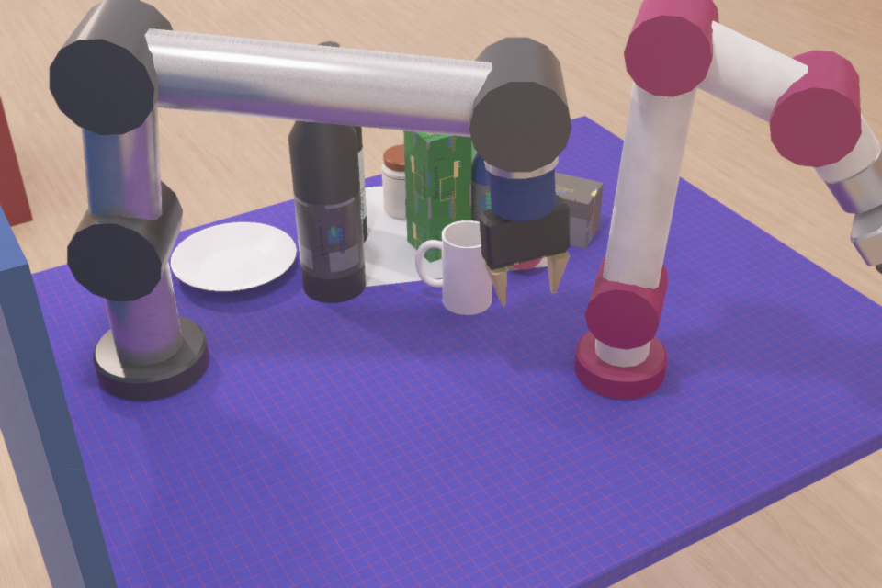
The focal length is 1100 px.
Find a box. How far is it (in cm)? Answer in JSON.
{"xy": [435, 186], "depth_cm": 150.9}
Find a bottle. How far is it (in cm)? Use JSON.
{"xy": [328, 209], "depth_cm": 141.2}
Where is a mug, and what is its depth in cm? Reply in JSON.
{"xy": [459, 269], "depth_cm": 143.3}
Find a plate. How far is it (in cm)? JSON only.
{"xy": [233, 256], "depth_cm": 158.7}
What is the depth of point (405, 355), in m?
1.41
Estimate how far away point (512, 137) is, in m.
1.14
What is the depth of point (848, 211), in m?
1.14
